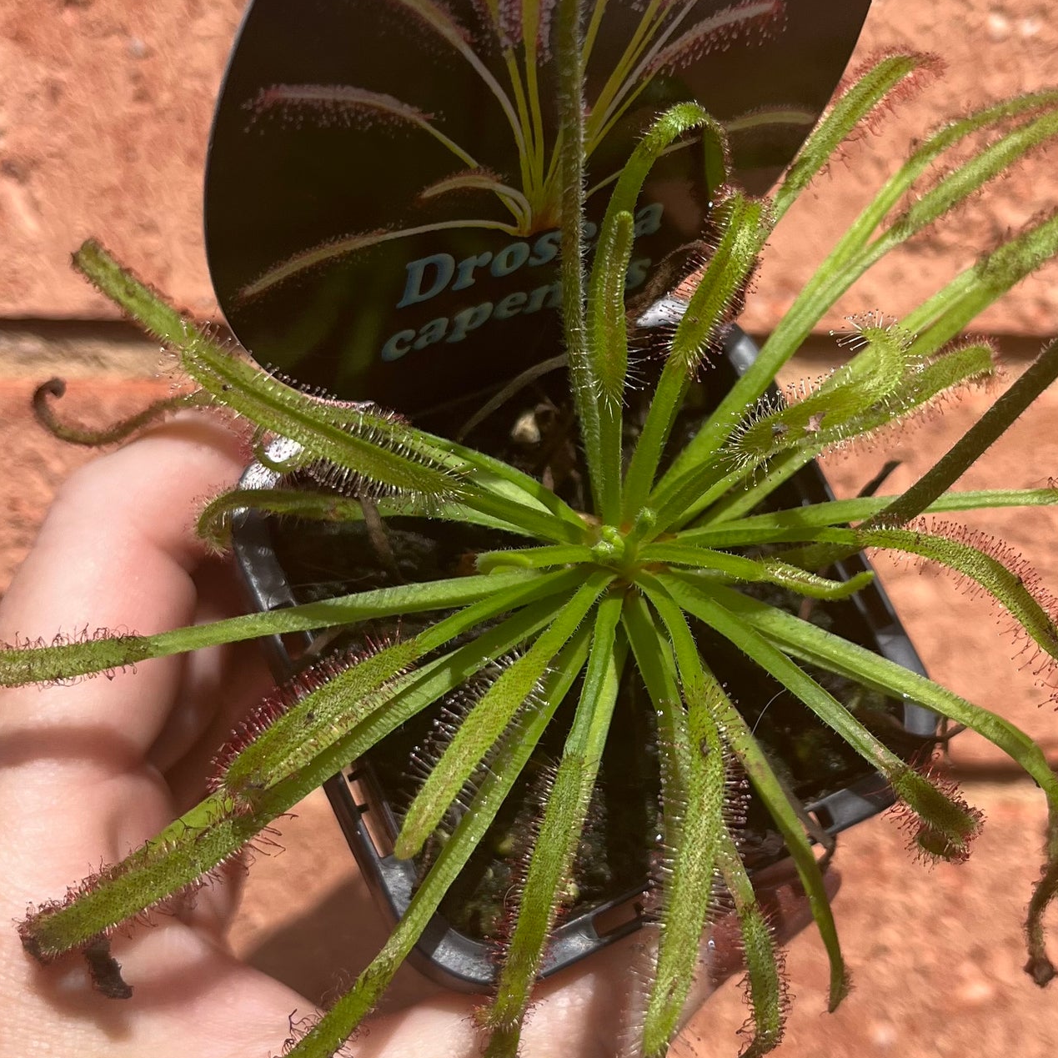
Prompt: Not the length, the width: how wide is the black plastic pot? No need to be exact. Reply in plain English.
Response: Best guess: 7 centimetres.

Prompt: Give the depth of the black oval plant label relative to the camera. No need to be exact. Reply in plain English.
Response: Roughly 18 centimetres from the viewpoint.

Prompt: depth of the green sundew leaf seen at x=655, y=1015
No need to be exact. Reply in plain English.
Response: Its depth is about 19 centimetres.

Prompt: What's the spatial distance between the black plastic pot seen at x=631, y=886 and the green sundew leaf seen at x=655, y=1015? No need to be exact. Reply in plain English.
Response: Roughly 3 centimetres in a straight line.

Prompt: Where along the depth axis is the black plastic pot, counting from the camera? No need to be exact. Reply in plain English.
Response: It's 22 centimetres away.

